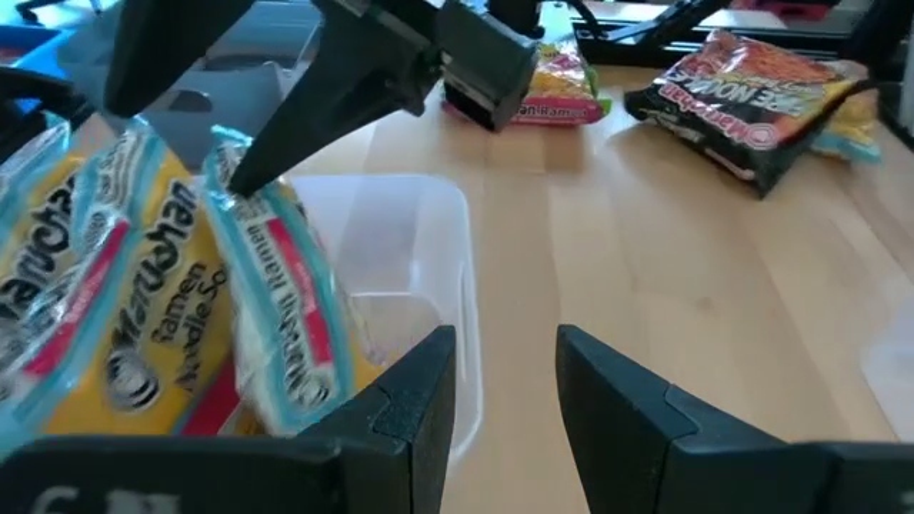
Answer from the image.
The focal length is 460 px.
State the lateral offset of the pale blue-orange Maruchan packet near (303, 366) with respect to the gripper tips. left 6.0 cm
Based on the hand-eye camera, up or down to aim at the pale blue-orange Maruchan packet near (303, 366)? down
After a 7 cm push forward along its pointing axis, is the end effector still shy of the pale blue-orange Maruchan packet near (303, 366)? no
